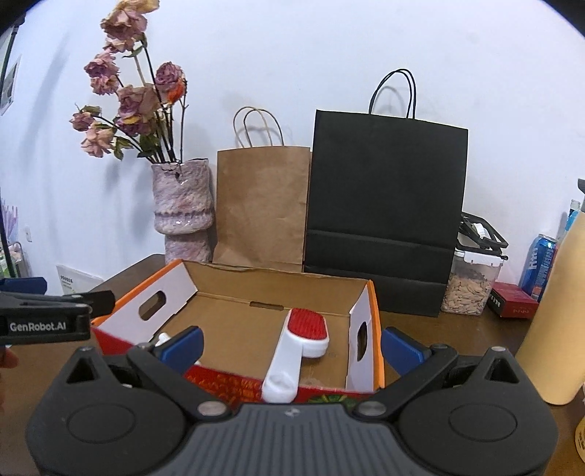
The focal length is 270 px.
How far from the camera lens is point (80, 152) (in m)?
0.654

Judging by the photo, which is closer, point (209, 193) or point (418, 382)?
point (418, 382)

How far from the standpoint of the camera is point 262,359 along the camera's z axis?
0.336 metres

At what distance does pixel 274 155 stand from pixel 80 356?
1.522ft

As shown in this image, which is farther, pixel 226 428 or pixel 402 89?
pixel 402 89

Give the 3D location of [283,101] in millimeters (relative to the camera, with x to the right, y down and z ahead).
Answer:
(-21, -326, 475)

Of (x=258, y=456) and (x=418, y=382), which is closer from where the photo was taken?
(x=258, y=456)

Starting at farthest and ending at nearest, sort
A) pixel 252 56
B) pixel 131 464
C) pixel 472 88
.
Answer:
1. pixel 252 56
2. pixel 472 88
3. pixel 131 464

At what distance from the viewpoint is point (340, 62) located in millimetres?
416

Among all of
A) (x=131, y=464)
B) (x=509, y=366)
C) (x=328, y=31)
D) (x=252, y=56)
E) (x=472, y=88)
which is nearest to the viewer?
(x=131, y=464)

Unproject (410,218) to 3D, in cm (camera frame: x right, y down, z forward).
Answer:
(18.2, -7.2, 39.5)

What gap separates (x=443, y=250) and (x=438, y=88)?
0.318 meters

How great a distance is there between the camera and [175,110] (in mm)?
529

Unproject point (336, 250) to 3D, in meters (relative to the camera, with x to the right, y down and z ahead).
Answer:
(0.070, -0.023, 0.446)

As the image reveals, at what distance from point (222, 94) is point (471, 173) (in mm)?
545

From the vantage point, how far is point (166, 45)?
1.530ft

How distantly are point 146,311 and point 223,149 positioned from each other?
37.5 centimetres

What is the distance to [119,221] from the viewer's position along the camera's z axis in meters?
0.703

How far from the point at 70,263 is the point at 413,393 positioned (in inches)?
50.26

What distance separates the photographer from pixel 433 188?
367 millimetres

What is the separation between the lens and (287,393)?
0.591 feet

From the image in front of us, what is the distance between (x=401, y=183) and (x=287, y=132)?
10.02 inches

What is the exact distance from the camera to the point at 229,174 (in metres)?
0.519
